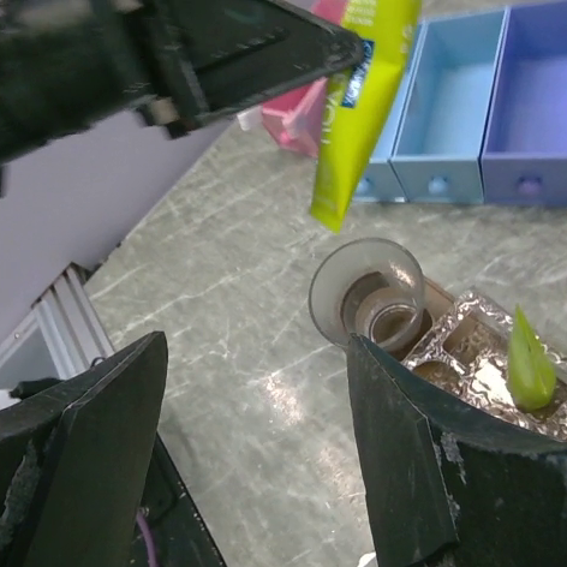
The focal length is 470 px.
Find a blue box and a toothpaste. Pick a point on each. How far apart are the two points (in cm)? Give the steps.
Blue box: at (457, 42), depth ≈ 48.3 cm
Toothpaste: at (360, 93), depth ≈ 21.6 cm
Gap in the image plane ≈ 22.1 cm
Depth gap = 48.3 - 21.6 = 26.7 cm
Total distance = sqrt(gap in the image plane^2 + depth gap^2) = sqrt(22.1^2 + 26.7^2) = 34.7 cm
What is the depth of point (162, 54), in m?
0.193
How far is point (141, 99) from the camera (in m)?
0.190
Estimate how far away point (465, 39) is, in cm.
47.6
